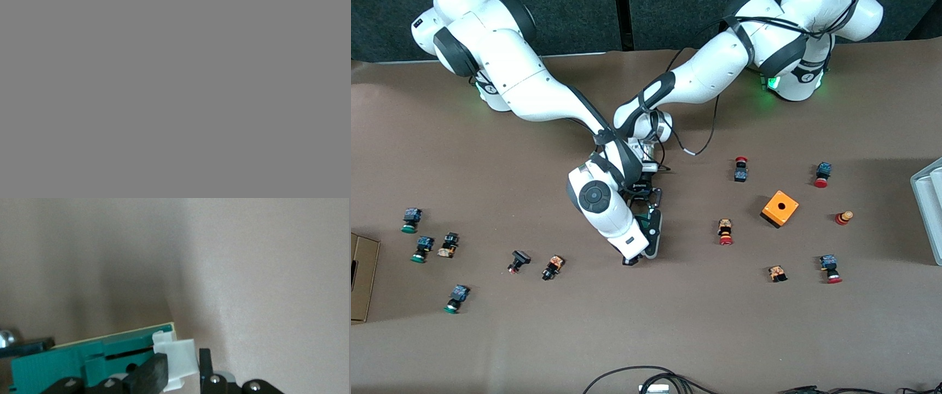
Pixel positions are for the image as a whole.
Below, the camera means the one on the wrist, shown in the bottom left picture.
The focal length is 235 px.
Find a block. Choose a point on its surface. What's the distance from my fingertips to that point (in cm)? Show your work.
Where the fingertips would meet: pixel (179, 365), depth ≈ 16.4 cm
Block: pixel (73, 367), depth ≈ 16.7 cm
Forward = object depth − fingertip depth = 16.7 − 16.4 = 0.3 cm
Right of the fingertips ≈ -7.7 cm
Down from the fingertips ≈ 0.3 cm
Total distance = √(forward² + right² + down²) = √(0.3² + (-7.7)² + 0.3²) = 7.7 cm
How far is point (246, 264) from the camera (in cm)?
21.4
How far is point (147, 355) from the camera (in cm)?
15.8
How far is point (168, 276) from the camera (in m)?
0.209
